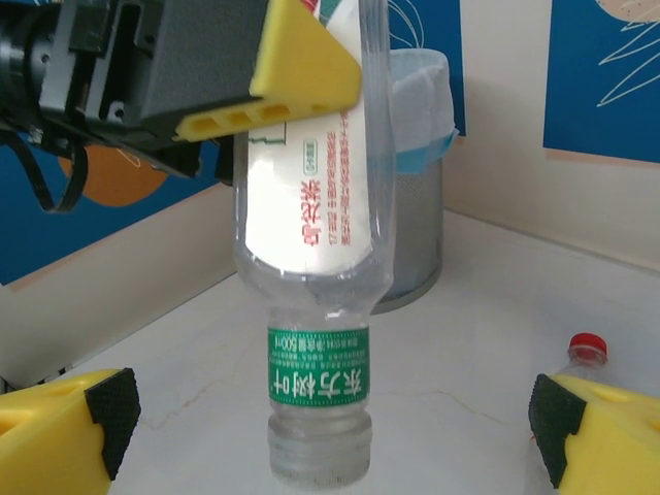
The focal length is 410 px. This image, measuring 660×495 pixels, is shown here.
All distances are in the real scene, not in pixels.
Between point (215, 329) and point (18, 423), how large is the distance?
1.745ft

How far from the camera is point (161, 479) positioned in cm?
40.7

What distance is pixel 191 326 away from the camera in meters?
0.602

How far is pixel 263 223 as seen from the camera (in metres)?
0.138

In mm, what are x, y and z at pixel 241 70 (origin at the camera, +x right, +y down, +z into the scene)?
(-25, -51, 117)

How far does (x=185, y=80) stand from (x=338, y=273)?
7.5 cm

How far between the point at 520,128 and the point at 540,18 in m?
0.137

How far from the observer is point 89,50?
5.03 inches

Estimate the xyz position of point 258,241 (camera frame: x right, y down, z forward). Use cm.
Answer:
(-2.4, -0.2, 13.8)

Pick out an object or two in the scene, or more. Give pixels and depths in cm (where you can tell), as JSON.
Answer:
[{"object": "small red-capped clear bottle", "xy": [588, 356]}, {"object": "white label", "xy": [309, 196], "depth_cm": 13.6}]

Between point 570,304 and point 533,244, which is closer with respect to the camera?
point 570,304

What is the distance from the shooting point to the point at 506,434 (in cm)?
36.7

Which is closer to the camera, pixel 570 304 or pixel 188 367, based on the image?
pixel 570 304

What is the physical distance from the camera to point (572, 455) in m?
0.079

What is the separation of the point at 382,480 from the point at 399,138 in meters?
0.315

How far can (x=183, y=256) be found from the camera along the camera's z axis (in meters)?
0.717

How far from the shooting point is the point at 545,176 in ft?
1.851

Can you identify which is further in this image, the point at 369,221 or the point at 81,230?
the point at 81,230
